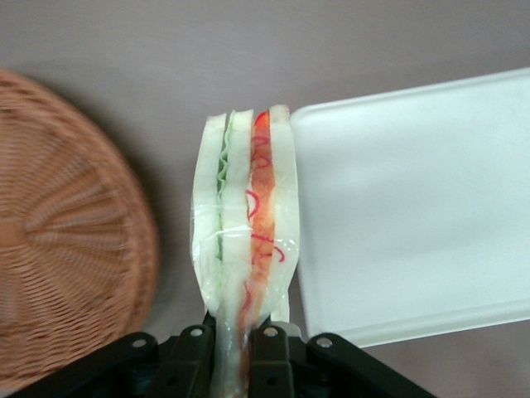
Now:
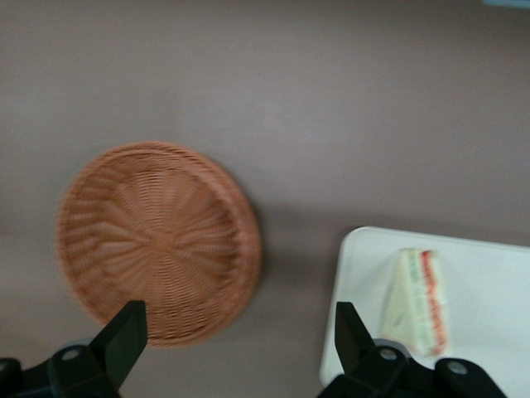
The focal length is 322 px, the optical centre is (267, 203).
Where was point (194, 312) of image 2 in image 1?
[94, 316]
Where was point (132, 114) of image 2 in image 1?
out of view
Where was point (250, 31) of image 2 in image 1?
out of view
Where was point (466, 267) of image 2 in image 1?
[467, 123]
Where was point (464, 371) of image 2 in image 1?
on the gripper
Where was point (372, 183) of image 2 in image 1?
[289, 32]
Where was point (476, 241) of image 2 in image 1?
[474, 77]
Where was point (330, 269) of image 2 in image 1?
hidden
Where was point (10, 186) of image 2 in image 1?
out of view
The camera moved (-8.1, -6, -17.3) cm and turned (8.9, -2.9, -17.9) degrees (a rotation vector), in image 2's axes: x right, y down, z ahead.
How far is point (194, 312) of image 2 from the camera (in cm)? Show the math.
In image 1: (94, 316)
Lens distortion: small
Corrected for the turn = (94, 316) rotated by (-8.9, 2.9, 17.9) degrees = (71, 311)
Parallax in x = 71 - 194 = -123 px
Pixels from centre = 71 - 267 = -196 px
Depth = (focal length · move right - pixels from centre · move ahead) / parallax = (322 · (-8.1) - (-196) · (-17.3)) / (-123) = (-2608.2 - 3390.8) / (-123) = -5999 / (-123) = 48.8 cm
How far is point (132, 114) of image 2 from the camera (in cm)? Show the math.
In image 1: out of view, so can't triangulate
Depth ≈ 47.7 cm
